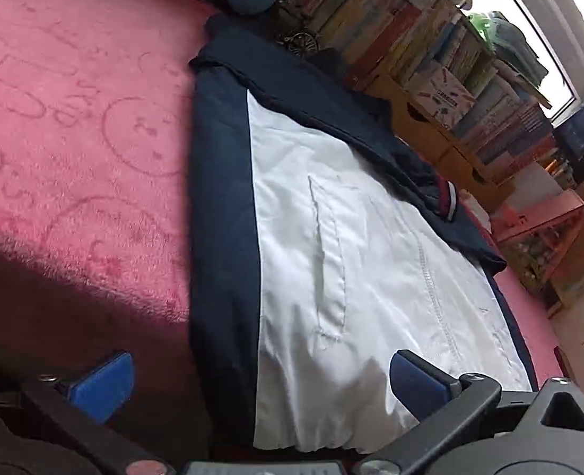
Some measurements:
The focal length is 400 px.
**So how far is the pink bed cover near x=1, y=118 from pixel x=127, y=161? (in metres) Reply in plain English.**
The distance separating the pink bed cover near x=1, y=118 and pixel x=127, y=161 is roughly 0.064 metres.

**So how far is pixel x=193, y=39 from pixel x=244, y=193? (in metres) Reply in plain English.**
The distance separating pixel x=193, y=39 and pixel x=244, y=193 is roughly 0.252 metres.

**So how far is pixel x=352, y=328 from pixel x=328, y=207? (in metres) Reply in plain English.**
The distance separating pixel x=352, y=328 and pixel x=328, y=207 is roughly 0.089 metres.

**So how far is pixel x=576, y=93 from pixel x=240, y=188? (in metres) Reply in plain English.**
The distance separating pixel x=576, y=93 and pixel x=240, y=188 is roughly 1.192 metres.

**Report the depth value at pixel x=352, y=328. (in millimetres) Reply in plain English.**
Pixel x=352, y=328 sits 196 millimetres from the camera.

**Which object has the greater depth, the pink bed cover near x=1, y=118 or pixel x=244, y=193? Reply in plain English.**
Of the pink bed cover near x=1, y=118 and pixel x=244, y=193, the camera is farther from pixel x=244, y=193.

